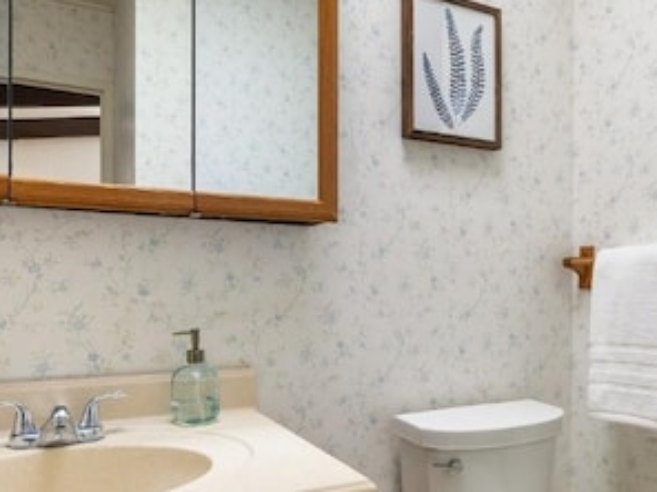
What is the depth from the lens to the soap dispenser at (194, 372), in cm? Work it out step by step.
Edges: (195, 327), (195, 425)
Real size across the view ≈ 18.1 cm
Size in pixels = 425 - 327 = 98 px
Focal length ≈ 620 px
Distance = focal length × real size / size in pixels = 620 × 18.1 / 98 = 114.5 cm
